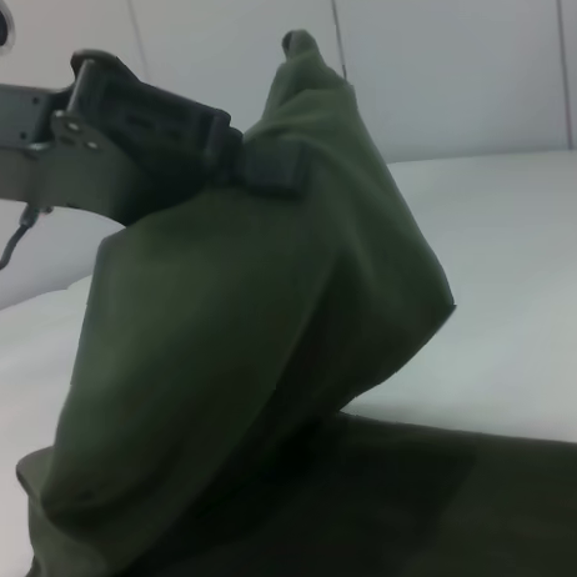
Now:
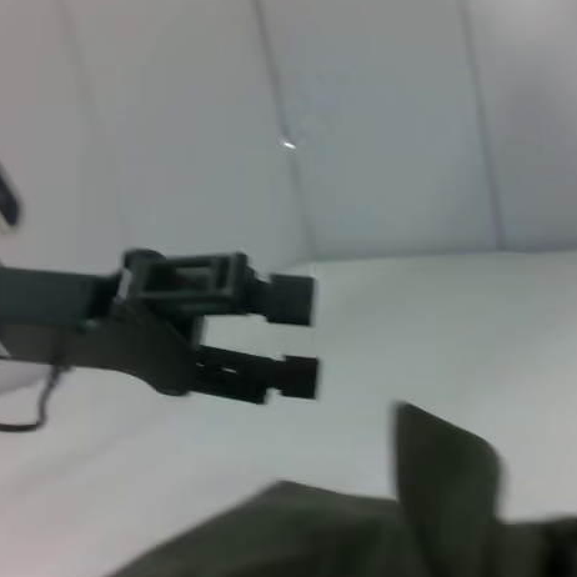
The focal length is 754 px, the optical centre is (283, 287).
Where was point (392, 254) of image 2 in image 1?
[446, 155]
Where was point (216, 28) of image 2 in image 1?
out of view
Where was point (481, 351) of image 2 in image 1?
[552, 255]
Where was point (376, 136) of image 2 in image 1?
[432, 23]
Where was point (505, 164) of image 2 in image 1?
out of view
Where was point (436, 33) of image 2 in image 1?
out of view
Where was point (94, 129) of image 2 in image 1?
[125, 14]
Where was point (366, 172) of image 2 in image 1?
[420, 65]
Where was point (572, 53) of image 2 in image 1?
out of view
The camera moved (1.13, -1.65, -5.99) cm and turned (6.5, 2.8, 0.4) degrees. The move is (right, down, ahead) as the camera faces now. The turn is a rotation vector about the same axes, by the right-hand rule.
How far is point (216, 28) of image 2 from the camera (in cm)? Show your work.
Same point in image 1: out of view, so can't triangulate
Depth by eye ≈ 126.8 cm
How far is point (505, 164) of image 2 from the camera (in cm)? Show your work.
Same point in image 1: out of view, so can't triangulate
Depth by eye ≈ 109.4 cm
